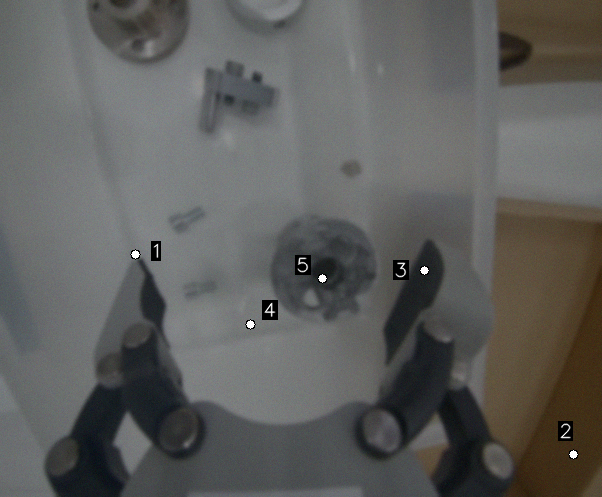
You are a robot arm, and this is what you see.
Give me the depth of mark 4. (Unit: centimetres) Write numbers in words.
Twenty-one centimetres

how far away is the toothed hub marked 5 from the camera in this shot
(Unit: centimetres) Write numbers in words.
Fourteen centimetres

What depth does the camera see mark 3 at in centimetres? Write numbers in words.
Ten centimetres

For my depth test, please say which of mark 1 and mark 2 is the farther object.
Mark 2

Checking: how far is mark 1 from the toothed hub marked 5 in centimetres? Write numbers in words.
Thirteen centimetres

